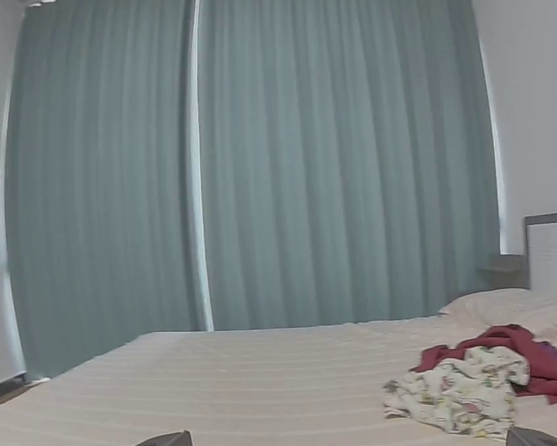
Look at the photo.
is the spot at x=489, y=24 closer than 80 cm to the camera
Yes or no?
No
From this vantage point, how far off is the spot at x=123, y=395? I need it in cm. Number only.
89.5
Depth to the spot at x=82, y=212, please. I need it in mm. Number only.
2122
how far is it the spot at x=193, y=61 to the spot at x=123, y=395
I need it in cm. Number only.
190.4
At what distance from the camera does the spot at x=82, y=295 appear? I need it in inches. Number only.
82.4
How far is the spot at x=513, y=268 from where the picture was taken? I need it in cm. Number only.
150.5
